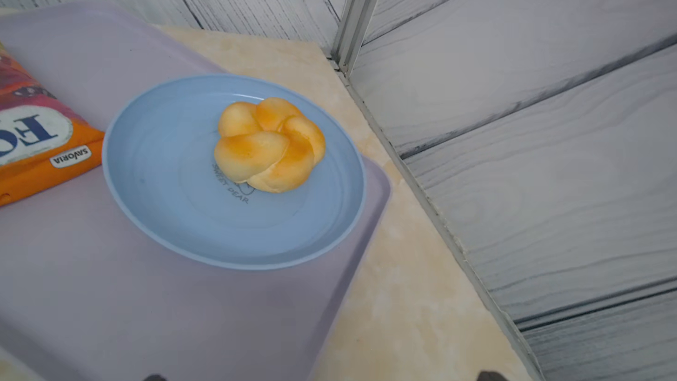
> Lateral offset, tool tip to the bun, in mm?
37 left
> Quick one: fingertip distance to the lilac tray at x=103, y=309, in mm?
140
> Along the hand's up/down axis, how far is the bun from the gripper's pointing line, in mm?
21 up
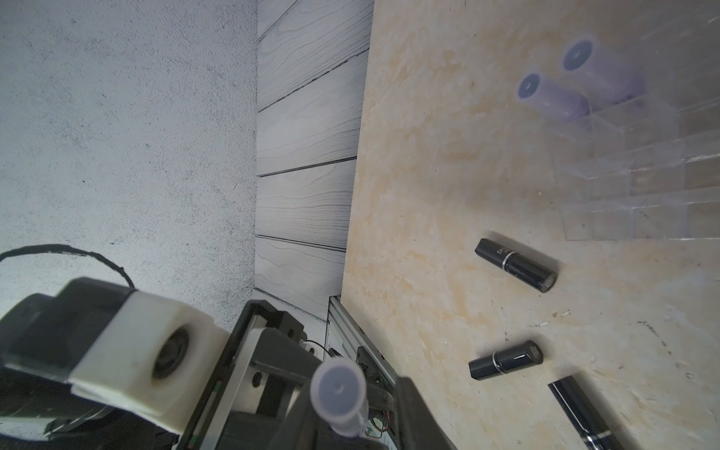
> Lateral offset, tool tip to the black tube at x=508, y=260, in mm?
145 right
